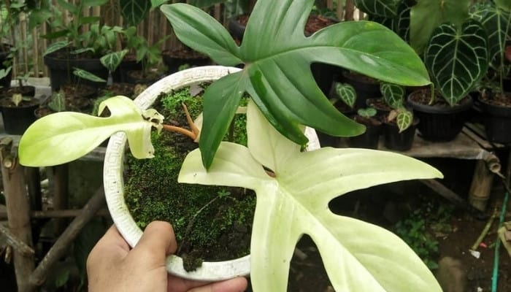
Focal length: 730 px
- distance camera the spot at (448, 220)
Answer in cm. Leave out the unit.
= 202.9
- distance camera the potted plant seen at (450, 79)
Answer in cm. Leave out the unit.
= 163.3
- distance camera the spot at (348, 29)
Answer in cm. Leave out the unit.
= 86.4
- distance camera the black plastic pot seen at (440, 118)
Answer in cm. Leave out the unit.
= 176.7
